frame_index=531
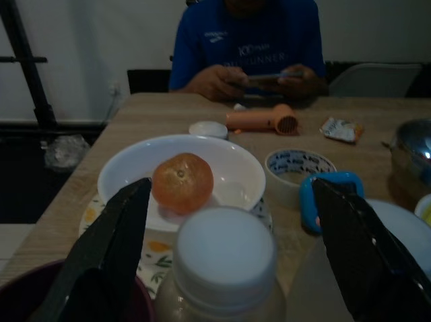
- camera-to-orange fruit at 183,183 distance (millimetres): 251
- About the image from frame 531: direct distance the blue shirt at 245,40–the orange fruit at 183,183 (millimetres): 614
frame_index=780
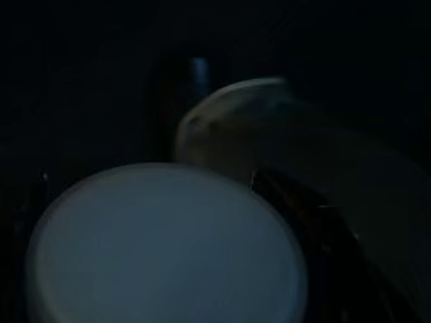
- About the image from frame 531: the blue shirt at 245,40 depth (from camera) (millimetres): 746
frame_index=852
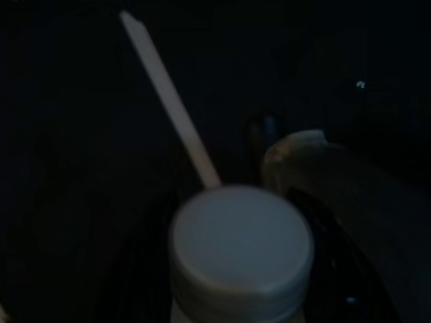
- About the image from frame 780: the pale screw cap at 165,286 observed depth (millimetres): 73
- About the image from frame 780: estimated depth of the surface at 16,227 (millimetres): 81
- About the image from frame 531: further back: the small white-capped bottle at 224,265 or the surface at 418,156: surface at 418,156
